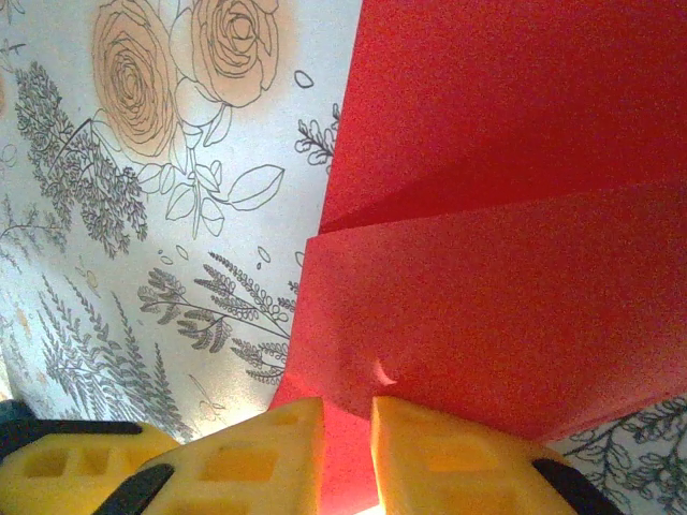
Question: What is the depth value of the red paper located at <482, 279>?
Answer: Looks like 0.065 metres.

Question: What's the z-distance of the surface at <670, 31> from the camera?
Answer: Around 0.046 metres.

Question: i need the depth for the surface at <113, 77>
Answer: Looks like 0.114 metres.

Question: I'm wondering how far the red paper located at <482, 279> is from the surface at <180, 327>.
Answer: I'd say 0.103 metres.

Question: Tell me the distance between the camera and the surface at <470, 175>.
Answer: It's roughly 0.063 metres from the lens.

